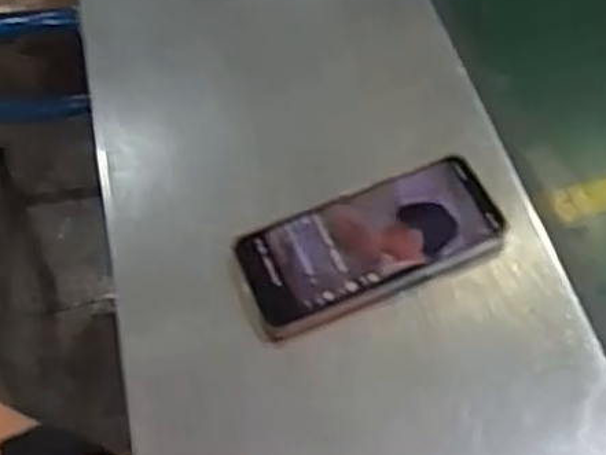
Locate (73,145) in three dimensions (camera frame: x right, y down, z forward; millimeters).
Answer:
(-377, -136, 1453)

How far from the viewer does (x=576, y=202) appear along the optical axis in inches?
22.00

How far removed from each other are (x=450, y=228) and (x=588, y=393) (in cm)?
13.5

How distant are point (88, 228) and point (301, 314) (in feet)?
3.23

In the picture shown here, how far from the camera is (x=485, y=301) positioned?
49.0cm

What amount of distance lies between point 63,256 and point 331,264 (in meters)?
0.97

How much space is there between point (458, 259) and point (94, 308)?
3.134 ft

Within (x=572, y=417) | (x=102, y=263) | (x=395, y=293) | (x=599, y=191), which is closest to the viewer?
(x=572, y=417)

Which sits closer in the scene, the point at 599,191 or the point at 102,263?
the point at 599,191

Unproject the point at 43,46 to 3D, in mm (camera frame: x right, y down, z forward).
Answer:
(-312, -219, 1067)

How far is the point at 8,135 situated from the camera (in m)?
1.46

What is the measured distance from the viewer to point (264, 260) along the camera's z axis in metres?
0.53

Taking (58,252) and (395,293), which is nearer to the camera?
(395,293)

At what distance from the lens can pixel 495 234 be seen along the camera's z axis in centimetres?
51.7

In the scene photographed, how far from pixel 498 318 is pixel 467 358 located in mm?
29

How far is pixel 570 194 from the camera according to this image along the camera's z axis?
0.56 metres

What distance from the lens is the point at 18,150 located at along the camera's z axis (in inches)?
57.92

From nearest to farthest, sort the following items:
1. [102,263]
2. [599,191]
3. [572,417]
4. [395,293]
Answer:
[572,417] → [395,293] → [599,191] → [102,263]

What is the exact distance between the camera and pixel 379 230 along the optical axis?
1.766 ft

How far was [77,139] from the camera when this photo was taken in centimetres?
144.7

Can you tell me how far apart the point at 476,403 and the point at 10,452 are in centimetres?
26.5

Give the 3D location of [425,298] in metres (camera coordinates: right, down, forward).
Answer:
(0.073, 0.043, 0.506)

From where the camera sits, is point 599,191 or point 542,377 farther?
point 599,191
